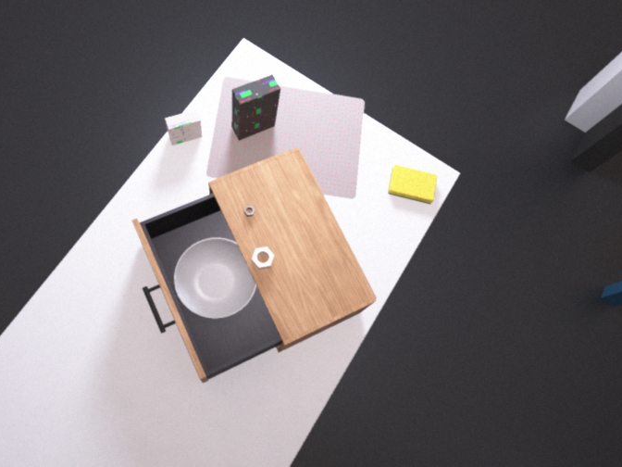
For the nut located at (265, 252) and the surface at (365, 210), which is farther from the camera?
The surface at (365, 210).
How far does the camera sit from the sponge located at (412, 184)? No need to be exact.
139 centimetres.
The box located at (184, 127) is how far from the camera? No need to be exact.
130 centimetres.
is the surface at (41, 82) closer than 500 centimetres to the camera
Yep.
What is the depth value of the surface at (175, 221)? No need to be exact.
125 centimetres.
